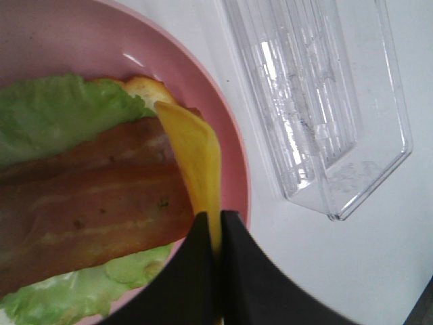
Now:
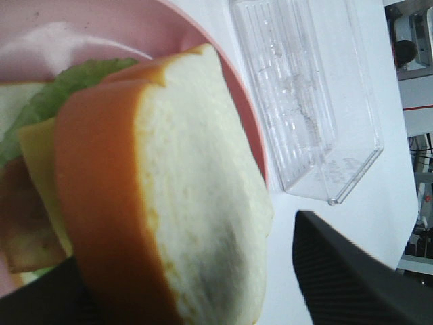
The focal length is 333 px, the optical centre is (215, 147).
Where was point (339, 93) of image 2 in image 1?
[364, 85]
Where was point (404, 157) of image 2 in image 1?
out of view
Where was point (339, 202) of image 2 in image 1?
[342, 218]
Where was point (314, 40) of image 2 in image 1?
[335, 23]
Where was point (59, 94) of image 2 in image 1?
out of view
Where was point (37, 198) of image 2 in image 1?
out of view
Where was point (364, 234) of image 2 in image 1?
[391, 240]
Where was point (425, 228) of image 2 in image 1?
out of view
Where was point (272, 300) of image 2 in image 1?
hidden
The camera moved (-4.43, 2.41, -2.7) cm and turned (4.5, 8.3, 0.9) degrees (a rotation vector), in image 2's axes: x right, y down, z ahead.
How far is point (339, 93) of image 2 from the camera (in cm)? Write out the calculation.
Same point in image 1: (364, 85)
Lens distortion: small
With the camera's turn undone = (364, 85) rotated by (-4.5, -8.3, -0.9) degrees = (307, 112)
Disparity in x = 307 − 339 = -32 px
Pixels from centre = 307 − 215 = 92 px
Depth = (focal length × move right − pixels from centre × move ahead) / disparity = (333 × (-4.43) − 92 × (-2.7)) / (-32) = (-1475.19 − (-248.4)) / (-32) = -1226.79 / (-32) = 38.3 cm
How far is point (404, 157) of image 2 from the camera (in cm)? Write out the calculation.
Same point in image 1: out of view, so can't triangulate
Depth by eye ≈ 58.7 cm
